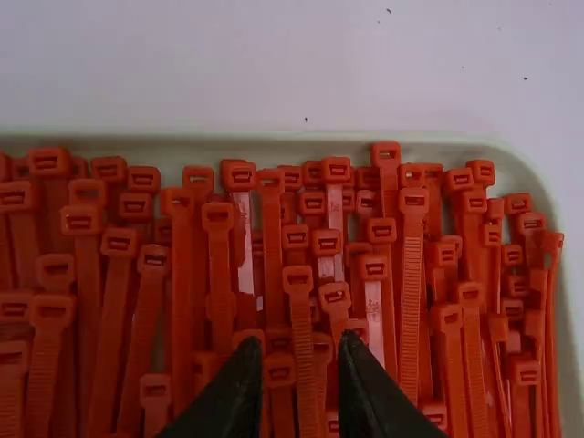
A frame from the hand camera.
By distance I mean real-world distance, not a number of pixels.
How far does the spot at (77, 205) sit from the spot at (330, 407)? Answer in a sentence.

The estimated distance from the spot at (77, 205) to the spot at (330, 407) is 0.092 m.

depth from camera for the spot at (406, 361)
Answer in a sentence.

The spot at (406, 361) is at a depth of 0.113 m.

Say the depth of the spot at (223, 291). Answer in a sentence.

In this image, the depth of the spot at (223, 291) is roughly 0.104 m.

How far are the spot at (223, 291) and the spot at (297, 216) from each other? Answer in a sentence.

The vector from the spot at (223, 291) to the spot at (297, 216) has a length of 0.034 m.

